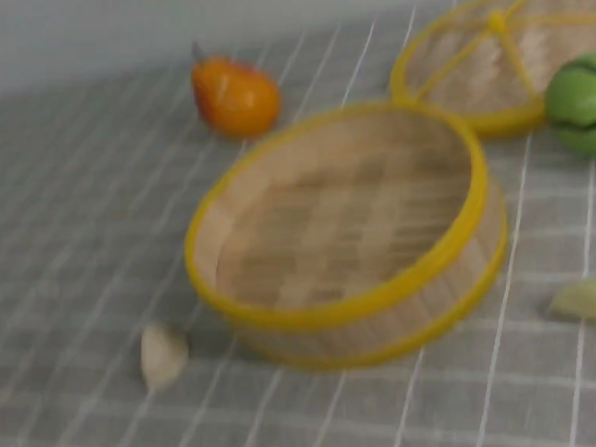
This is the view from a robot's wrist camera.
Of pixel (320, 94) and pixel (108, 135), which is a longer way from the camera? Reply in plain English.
Pixel (108, 135) is deeper.

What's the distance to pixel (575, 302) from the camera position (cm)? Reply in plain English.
I'd estimate 40.3 cm.

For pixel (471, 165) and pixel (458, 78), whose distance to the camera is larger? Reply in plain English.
Farther: pixel (458, 78)

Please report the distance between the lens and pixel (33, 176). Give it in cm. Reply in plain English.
Roughly 87.3 cm from the viewpoint.

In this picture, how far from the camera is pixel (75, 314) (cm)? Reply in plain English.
Roughly 63.1 cm from the viewpoint.

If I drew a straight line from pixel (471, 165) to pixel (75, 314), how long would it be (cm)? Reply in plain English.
approx 36.6 cm

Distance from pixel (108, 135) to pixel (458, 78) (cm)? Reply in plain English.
The distance is about 44.1 cm.

